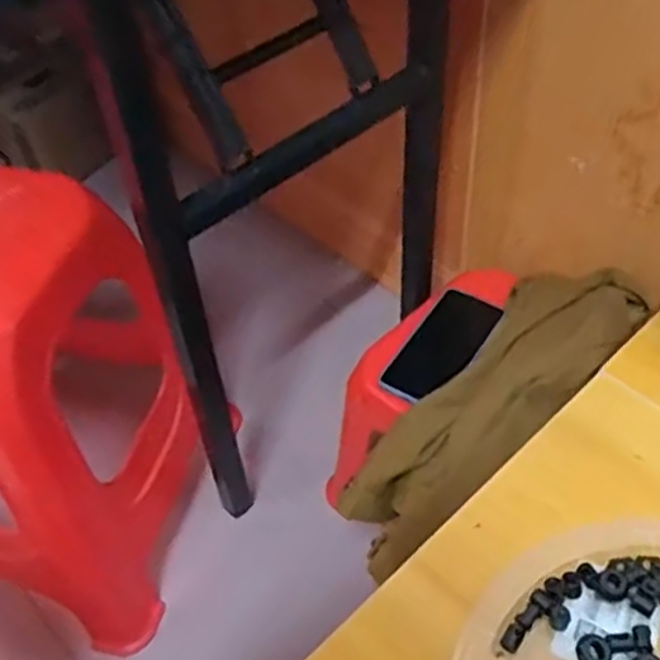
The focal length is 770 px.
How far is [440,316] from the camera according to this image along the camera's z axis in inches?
34.12

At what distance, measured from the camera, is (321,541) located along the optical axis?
101.9 cm

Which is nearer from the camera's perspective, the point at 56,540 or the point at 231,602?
the point at 56,540

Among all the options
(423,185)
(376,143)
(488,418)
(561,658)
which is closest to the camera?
(561,658)

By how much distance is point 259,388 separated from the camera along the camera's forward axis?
1.27 metres

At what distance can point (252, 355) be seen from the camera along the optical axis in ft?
4.18

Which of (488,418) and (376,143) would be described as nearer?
(488,418)

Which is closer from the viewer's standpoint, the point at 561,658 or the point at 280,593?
the point at 561,658

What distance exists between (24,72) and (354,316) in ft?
2.61

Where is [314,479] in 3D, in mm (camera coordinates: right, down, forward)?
(-20, 195, 1019)

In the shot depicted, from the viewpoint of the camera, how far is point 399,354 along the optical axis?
83.7cm

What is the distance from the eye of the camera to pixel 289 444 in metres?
1.08

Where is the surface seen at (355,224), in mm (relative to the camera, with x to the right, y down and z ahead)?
(40, -165, 1209)

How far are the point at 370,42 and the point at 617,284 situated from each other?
0.35 meters

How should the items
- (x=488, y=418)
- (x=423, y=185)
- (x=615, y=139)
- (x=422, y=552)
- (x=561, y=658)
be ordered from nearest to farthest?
(x=561, y=658), (x=422, y=552), (x=488, y=418), (x=615, y=139), (x=423, y=185)

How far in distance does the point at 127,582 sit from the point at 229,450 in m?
0.19

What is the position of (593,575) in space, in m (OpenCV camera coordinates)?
(0.146, 0.136, 0.435)

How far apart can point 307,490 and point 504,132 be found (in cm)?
51.2

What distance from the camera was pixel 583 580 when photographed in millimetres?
435

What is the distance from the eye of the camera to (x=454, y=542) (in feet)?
1.52

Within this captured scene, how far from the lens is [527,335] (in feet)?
2.39

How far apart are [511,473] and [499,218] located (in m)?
0.59

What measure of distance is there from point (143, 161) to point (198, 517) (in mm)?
516
